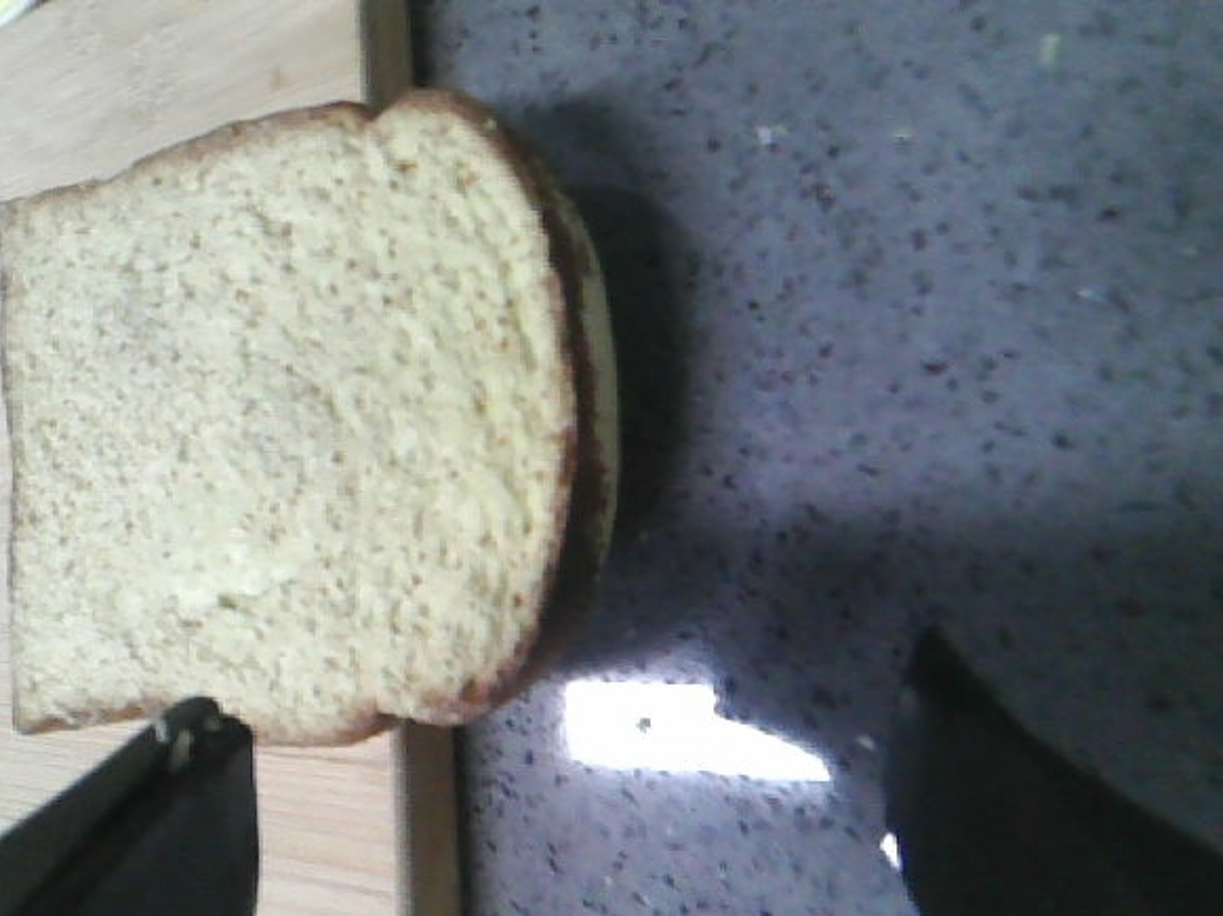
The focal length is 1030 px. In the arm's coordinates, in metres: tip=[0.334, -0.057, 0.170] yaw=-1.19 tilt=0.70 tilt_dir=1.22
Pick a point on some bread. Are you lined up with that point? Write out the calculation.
Bread: at (308, 369)
Going straight down, the gripper lands at: (780, 699)
Gap right in the image ≈ -0.070 m
Gap up in the image ≈ 0.058 m
Image right, in the arm's axes = (cos(yaw), sin(yaw)) = (cos(-1.19), sin(-1.19)) = (0.372, -0.928)
Image up, in the arm's axes = (-sin(yaw), cos(yaw)) = (0.928, 0.372)
Move = gap right × image right + gap up × image up = -0.070 × (0.372, -0.928) + 0.058 × (0.928, 0.372) = (0.028, 0.087) m
Goal = tip + move = (0.334, -0.057) + (0.028, 0.087) = (0.362, 0.030) m
Length of the move = √(0.028² + 0.087²) = 0.091 m
Lined up (within 0.02 m)? 0.091 ≥ 0.02, so no
